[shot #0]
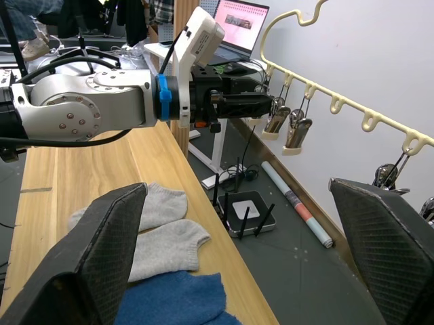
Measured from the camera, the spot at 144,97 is 262 mm away.
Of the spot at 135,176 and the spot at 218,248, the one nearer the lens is the spot at 218,248.
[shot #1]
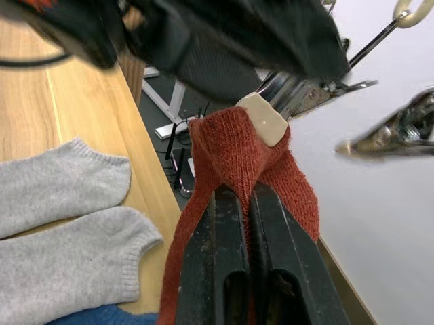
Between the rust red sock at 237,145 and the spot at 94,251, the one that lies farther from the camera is the spot at 94,251.
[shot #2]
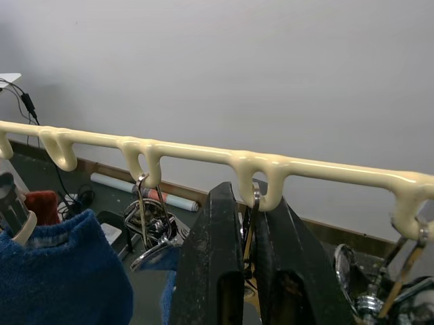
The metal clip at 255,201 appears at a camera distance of 78 mm.
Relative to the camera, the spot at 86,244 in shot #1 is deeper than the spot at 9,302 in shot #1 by 43 mm.
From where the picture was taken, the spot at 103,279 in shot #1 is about 208 mm away.
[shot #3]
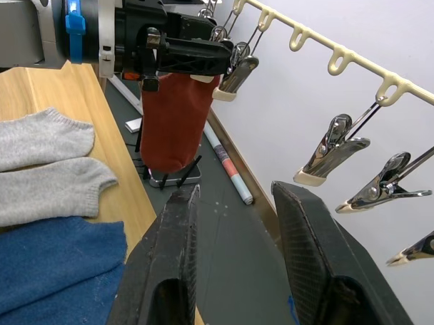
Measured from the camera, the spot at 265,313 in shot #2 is 69 mm away.
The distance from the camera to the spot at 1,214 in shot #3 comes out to 260 mm.
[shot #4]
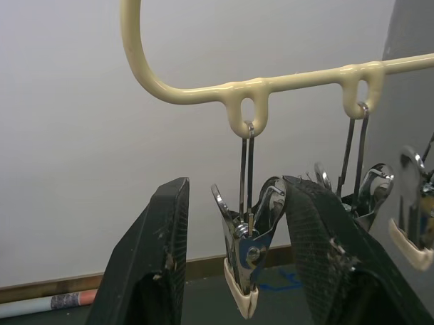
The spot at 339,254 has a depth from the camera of 63 mm.
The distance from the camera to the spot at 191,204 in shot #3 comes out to 82 mm.
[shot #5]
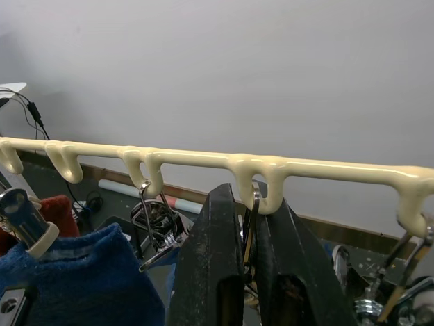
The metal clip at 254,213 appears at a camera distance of 79 mm.
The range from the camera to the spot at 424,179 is 68 mm.
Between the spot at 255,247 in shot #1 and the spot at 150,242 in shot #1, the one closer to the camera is the spot at 255,247 in shot #1.
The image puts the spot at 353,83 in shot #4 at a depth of 137 mm.
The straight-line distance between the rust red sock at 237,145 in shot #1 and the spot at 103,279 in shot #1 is 183 mm.
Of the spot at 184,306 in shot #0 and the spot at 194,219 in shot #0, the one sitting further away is the spot at 194,219 in shot #0.
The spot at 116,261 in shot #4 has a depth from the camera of 64 mm.
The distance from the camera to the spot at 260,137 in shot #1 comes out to 106 mm.
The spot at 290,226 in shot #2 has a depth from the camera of 72 mm.
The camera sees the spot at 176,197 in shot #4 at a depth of 80 mm.
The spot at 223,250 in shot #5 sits 65 mm from the camera.
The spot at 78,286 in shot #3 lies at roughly 254 mm from the camera.
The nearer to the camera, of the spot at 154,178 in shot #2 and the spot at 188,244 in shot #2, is the spot at 188,244 in shot #2.
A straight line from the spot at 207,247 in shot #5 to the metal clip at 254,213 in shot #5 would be 19 mm long.
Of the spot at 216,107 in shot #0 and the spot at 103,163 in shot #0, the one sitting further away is the spot at 103,163 in shot #0.
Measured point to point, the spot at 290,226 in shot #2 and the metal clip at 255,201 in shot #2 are 12 mm apart.
